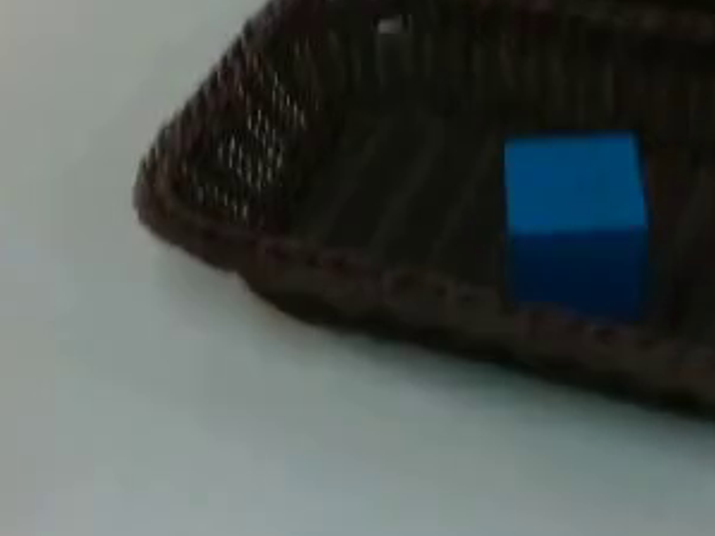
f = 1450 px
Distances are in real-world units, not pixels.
What's the spatial distance between the point at (367, 372) and the point at (264, 314)? -> approx. 5.3 centimeters
From the camera, how far is the point at (3, 398)? -> approx. 55.9 centimeters
Where along the depth axis is the point at (300, 75), counting from the camera? -> approx. 63.7 centimeters
Compute the depth of the point at (367, 372) in camera coordinates. -> approx. 55.7 centimeters
For this image, determine the depth of the point at (264, 314). -> approx. 58.3 centimeters
